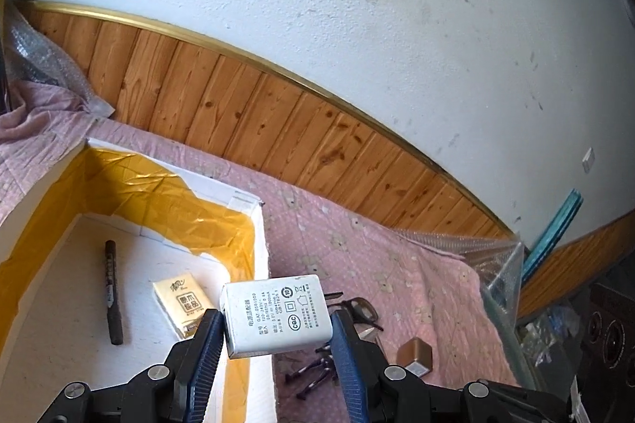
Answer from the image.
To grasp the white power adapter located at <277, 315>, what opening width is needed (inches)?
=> 1.6 in
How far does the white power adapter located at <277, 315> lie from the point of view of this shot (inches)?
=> 4.4 in
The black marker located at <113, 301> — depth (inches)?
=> 10.6 in
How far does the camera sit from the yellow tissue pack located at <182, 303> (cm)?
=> 29.8 cm
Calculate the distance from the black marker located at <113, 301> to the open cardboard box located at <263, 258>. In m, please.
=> 0.166 m
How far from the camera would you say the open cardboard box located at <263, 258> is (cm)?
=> 27.0 cm
